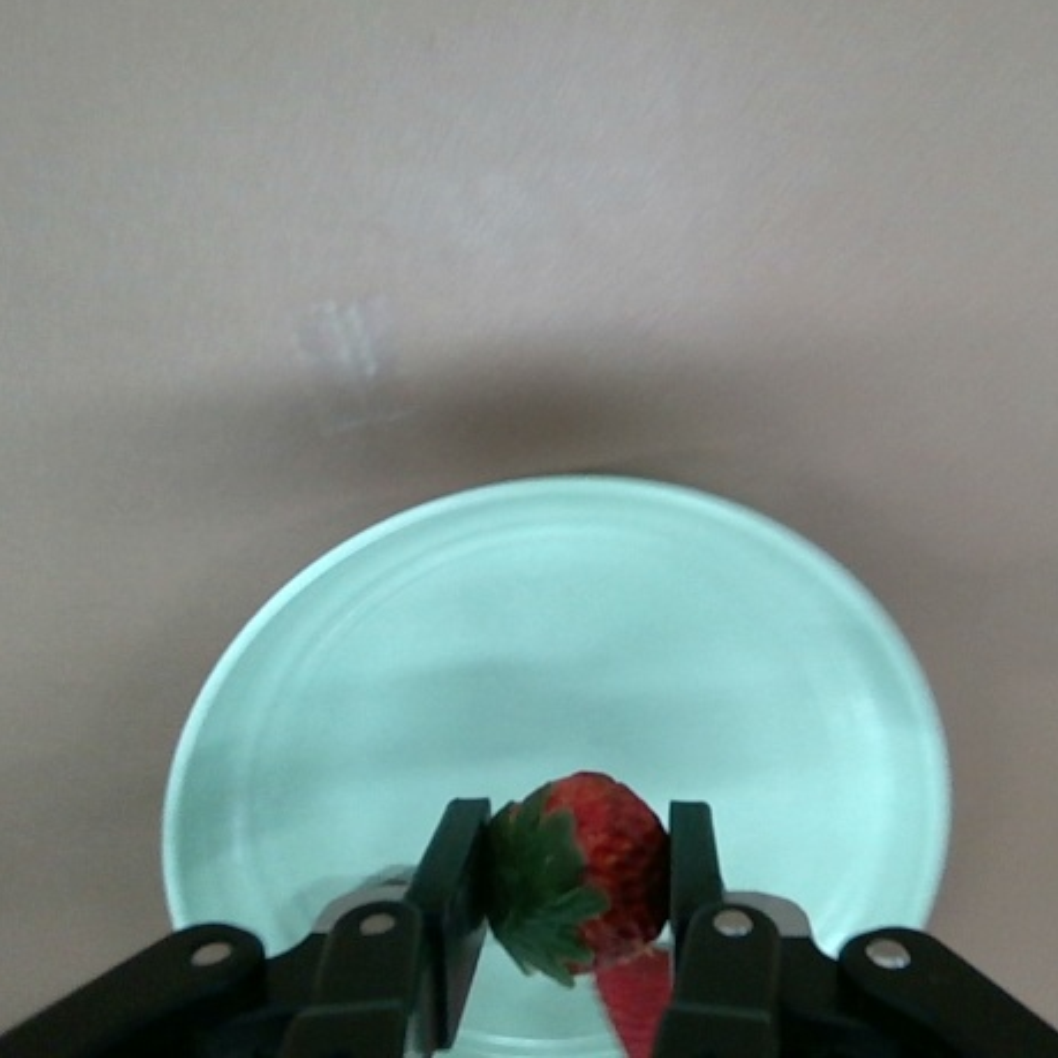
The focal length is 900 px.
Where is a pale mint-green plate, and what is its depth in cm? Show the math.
Pixel: (510, 637)
Endpoints: (192, 714), (936, 714)
Apparent span = 936 - 192 = 744 px
Physical span ≈ 18.1 cm
Depth = focal length × physical span / apparent span = 900 × 18.1 / 744 = 21.9 cm
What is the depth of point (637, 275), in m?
0.22
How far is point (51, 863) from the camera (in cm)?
23.6
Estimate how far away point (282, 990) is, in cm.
11.0
